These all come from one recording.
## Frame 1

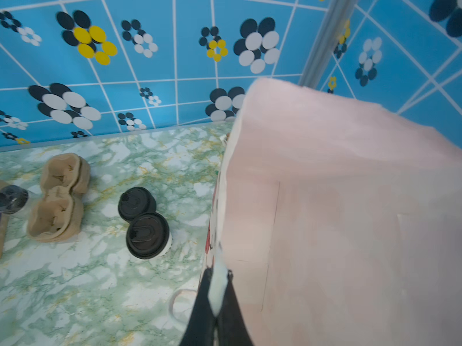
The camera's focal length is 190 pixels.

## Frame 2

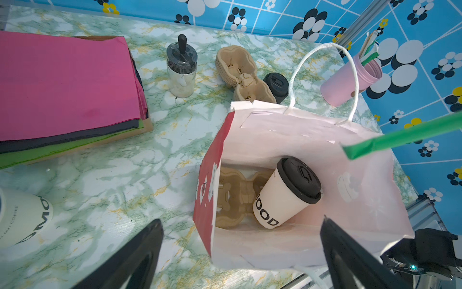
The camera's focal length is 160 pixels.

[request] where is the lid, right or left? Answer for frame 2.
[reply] right
